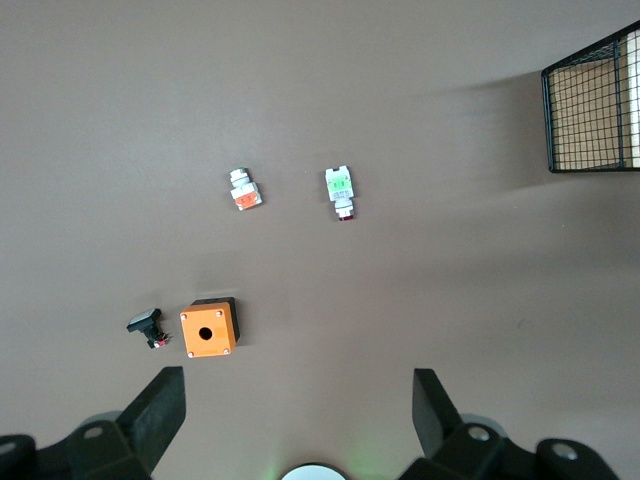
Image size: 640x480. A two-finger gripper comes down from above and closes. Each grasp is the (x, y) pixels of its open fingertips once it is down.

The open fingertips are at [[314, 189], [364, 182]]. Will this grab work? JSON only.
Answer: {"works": true}

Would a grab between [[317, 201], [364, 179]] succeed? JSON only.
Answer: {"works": true}

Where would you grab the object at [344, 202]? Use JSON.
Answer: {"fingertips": [[323, 196], [358, 188]]}

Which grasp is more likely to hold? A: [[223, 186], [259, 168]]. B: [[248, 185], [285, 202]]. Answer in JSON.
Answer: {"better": "A", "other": "finger_hits_object"}

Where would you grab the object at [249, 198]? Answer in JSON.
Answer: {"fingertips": [[229, 195], [262, 180]]}

